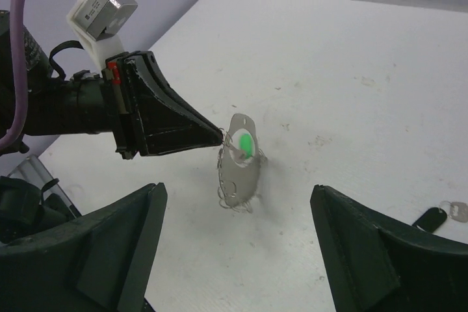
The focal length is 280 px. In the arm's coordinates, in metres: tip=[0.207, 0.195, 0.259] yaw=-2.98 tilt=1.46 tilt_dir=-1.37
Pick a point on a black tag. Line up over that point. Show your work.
Black tag: at (432, 219)
Where the gripper would land: (310, 276)
Gap right in the image ≈ 0.156 m
Gap up in the image ≈ 0.054 m
Image right, in the arm's axes = (cos(yaw), sin(yaw)) = (cos(-2.98), sin(-2.98)) = (-0.987, -0.161)
Image up, in the arm's axes = (-sin(yaw), cos(yaw)) = (0.161, -0.987)
Move = gap right * image right + gap up * image up = 0.156 * (-0.987, -0.161) + 0.054 * (0.161, -0.987) = (-0.145, -0.078) m
New position = tip + move = (0.207, 0.195) + (-0.145, -0.078) = (0.062, 0.117) m
Length of the move = sqrt((-0.145)^2 + (-0.078)^2) = 0.165 m
Lined up before moving (within 0.02 m)? 0.165 >= 0.02, so no
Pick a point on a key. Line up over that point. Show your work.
Key: at (463, 214)
Where the gripper would land: (310, 276)
Gap right in the image ≈ 0.191 m
Gap up in the image ≈ 0.057 m
Image right, in the arm's axes = (cos(yaw), sin(yaw)) = (cos(-2.98), sin(-2.98)) = (-0.987, -0.161)
Image up, in the arm's axes = (-sin(yaw), cos(yaw)) = (0.161, -0.987)
Move = gap right * image right + gap up * image up = 0.191 * (-0.987, -0.161) + 0.057 * (0.161, -0.987) = (-0.179, -0.087) m
New position = tip + move = (0.207, 0.195) + (-0.179, -0.087) = (0.028, 0.108) m
Length of the move = sqrt((-0.179)^2 + (-0.087)^2) = 0.199 m
Lined up before moving (within 0.02 m)? 0.199 >= 0.02, so no
